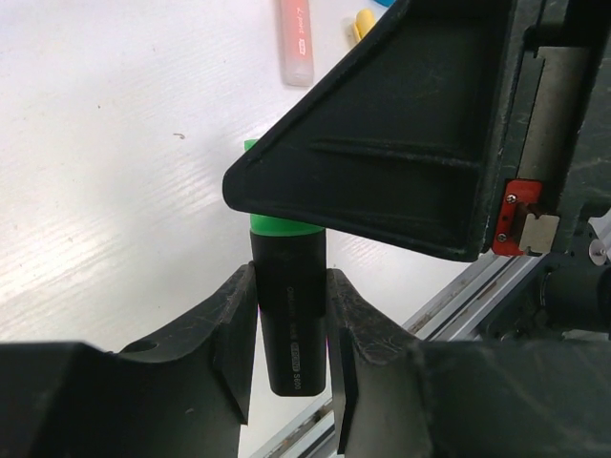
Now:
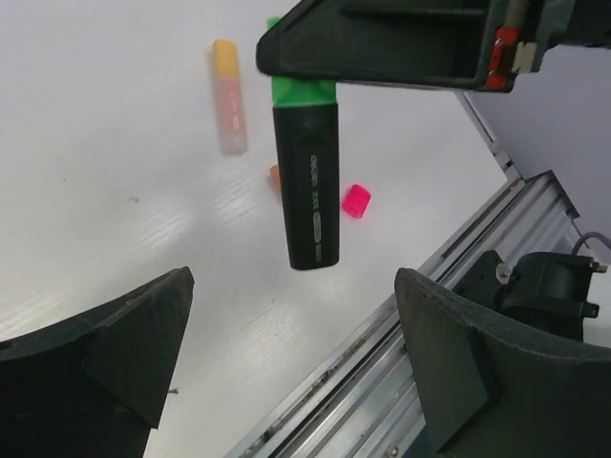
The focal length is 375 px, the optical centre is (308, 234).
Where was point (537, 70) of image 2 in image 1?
moved
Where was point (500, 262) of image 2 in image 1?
[594, 239]
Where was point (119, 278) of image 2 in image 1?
[160, 228]
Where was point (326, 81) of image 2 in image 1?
moved
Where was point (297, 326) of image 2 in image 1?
hidden
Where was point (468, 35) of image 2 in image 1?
moved
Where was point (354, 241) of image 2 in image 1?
hidden
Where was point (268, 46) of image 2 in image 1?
moved
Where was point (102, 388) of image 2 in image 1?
on the gripper
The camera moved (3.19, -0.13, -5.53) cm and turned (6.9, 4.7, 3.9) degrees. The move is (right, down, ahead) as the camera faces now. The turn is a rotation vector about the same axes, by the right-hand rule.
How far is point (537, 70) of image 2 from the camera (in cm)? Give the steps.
Match in image 1: it moved, so can't triangulate
Estimated depth ~ 12.5 cm
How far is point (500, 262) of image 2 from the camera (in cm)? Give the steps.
Match in image 1: (594, 239)
Lens distortion: small
With the camera's turn undone = (594, 239) rotated by (-6.9, -4.7, -3.9) degrees = (551, 265)
Parallax in x = 551 - 500 = 51 px
Pixels from centre = 551 - 308 = 243 px
Depth = (focal length * move right - pixels from centre * move ahead) / parallax = (375 * 3.19 - 243 * (-5.53)) / 51 = (1196.25 - (-1343.79)) / 51 = 2540.04 / 51 = 49.8 cm
